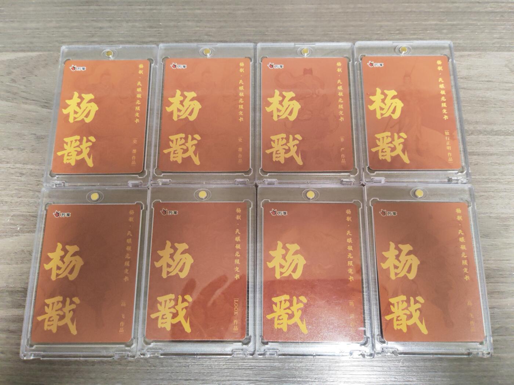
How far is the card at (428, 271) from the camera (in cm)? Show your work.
Endpoints: (428, 201), (428, 341)
Physical span ≈ 9.0 cm
Span in the image = 341 - 201 = 140 px
Focal length ≈ 400 px
Distance = focal length * physical span / span in the image = 400 * 9.0 / 140 = 25.7 cm
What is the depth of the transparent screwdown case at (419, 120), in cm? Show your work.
Endpoints: (412, 40), (412, 182)
Physical span ≈ 10.1 cm
Span in the image = 182 - 40 = 142 px
Distance = focal length * physical span / span in the image = 400 * 10.1 / 142 = 28.5 cm
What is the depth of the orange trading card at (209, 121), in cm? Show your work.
Endpoints: (204, 57), (204, 172)
Physical span ≈ 8.2 cm
Span in the image = 172 - 57 = 115 px
Distance = focal length * physical span / span in the image = 400 * 8.2 / 115 = 28.5 cm
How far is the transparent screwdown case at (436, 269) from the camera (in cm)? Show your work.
Endpoints: (422, 182), (434, 355)
Physical span ≈ 11.2 cm
Span in the image = sqrt((434 - 422)^2 + (355 - 182)^2) = 173 px
Distance = focal length * physical span / span in the image = 400 * 11.2 / 173 = 25.9 cm
